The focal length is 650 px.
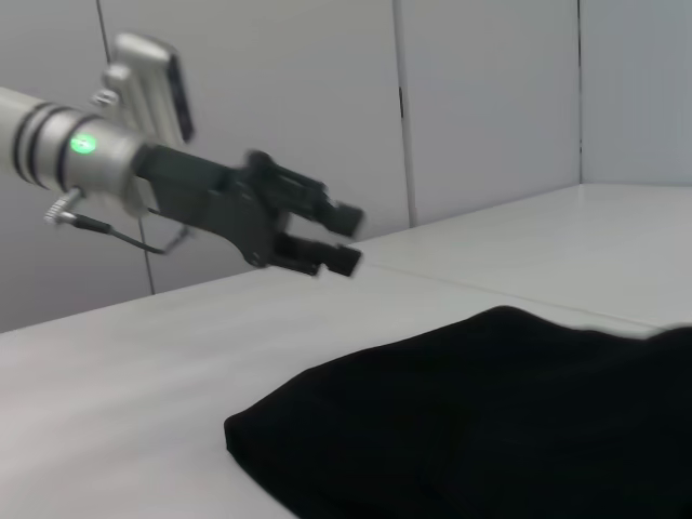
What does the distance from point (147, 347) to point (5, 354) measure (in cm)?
15.0

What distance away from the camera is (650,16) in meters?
1.058

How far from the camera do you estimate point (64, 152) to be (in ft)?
1.393

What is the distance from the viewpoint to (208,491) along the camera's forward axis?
0.368 metres

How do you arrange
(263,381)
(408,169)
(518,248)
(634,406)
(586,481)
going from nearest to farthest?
(586,481), (634,406), (263,381), (518,248), (408,169)

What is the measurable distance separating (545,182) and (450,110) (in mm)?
254

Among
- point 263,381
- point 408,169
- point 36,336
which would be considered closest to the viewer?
point 263,381

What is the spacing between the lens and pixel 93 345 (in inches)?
25.43

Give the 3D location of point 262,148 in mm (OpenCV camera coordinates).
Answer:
(-127, -159, 921)

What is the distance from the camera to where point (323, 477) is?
36.4 centimetres

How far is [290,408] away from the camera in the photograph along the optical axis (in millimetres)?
449

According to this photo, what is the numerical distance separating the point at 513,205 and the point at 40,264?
0.737m

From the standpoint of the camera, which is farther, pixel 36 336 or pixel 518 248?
pixel 518 248

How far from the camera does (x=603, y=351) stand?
0.488 meters

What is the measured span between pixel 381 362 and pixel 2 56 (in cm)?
59.5

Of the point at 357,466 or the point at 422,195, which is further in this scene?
the point at 422,195

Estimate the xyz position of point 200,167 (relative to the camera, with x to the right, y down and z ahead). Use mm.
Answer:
(-98, -61, 424)

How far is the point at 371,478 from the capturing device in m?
0.359

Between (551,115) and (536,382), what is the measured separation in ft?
2.705

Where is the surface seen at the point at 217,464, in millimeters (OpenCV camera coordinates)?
(-81, 122, 396)

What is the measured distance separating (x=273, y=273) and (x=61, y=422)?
39.8cm

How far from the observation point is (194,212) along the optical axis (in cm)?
42.6
